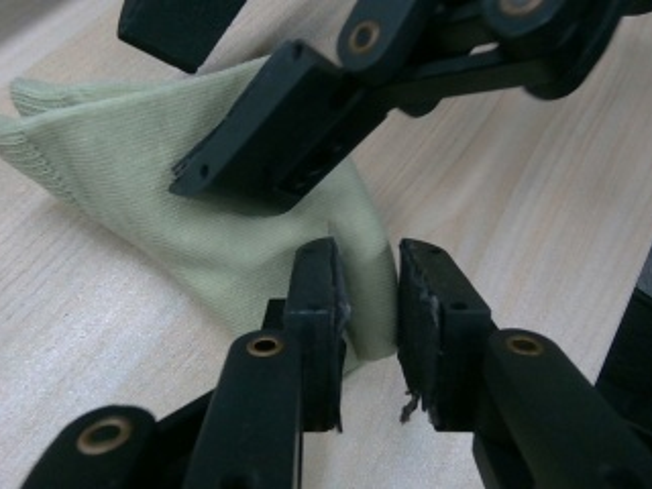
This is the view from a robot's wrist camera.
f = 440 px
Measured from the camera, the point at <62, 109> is 3.3 inches away.
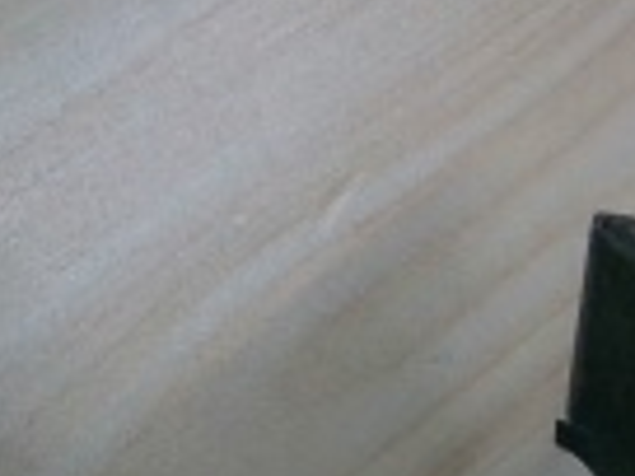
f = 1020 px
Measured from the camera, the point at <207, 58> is 5.1 inches away.
